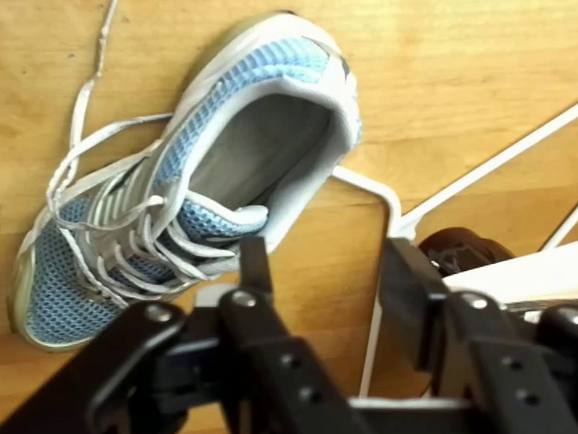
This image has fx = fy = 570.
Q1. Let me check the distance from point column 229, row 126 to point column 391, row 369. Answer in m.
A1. ~0.291m

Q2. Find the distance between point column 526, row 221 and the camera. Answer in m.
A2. Estimated at 0.466m.

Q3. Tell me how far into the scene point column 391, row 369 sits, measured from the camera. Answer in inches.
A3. 20.0in, roughly.

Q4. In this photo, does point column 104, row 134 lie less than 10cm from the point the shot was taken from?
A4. Nope.

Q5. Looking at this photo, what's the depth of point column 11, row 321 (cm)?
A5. 34.3cm, roughly.

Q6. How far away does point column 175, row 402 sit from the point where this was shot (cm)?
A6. About 11.6cm.

